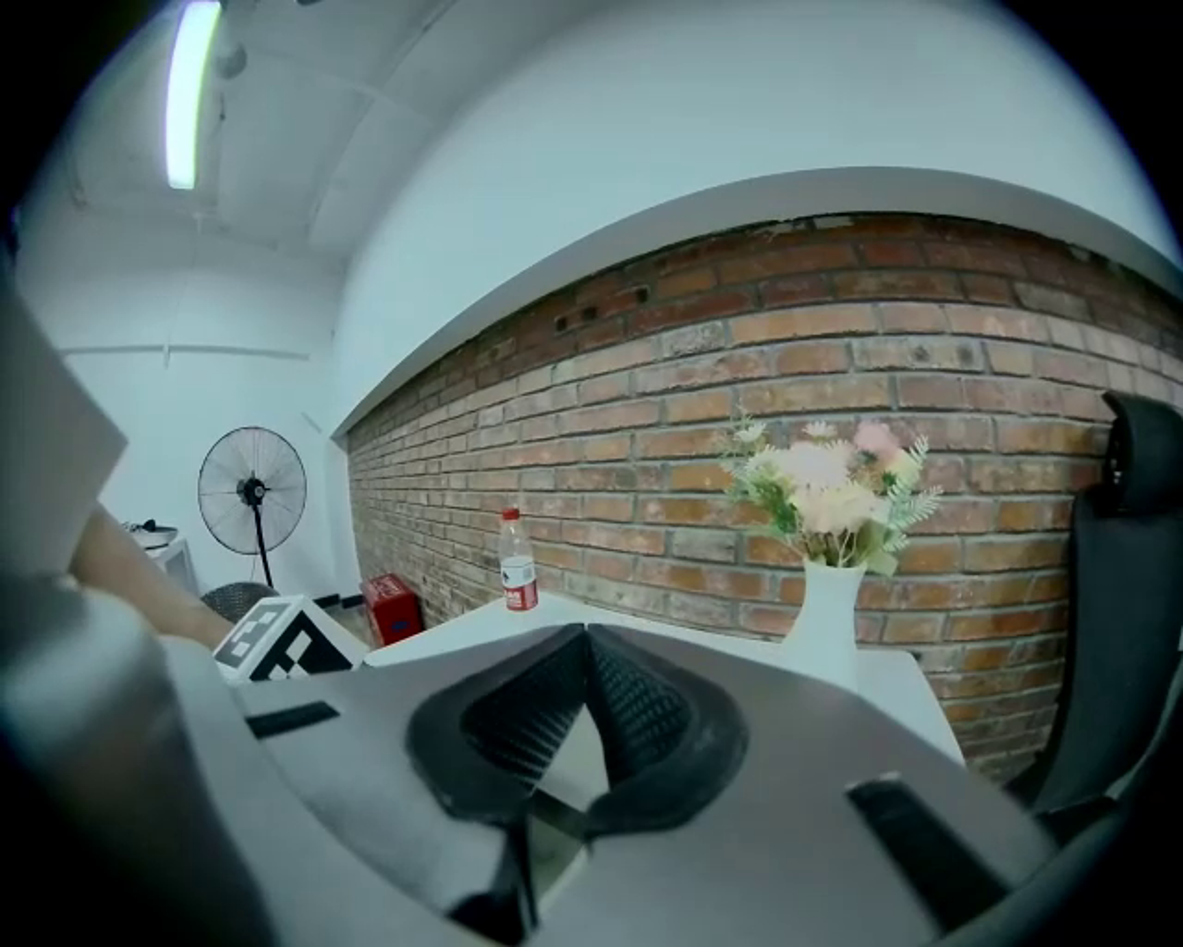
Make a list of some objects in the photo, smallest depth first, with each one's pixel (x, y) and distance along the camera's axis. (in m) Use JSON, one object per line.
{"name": "white vase", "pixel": [821, 640], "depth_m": 0.196}
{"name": "plastic bottle", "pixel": [518, 572], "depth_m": 0.475}
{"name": "red box", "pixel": [392, 609], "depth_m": 0.973}

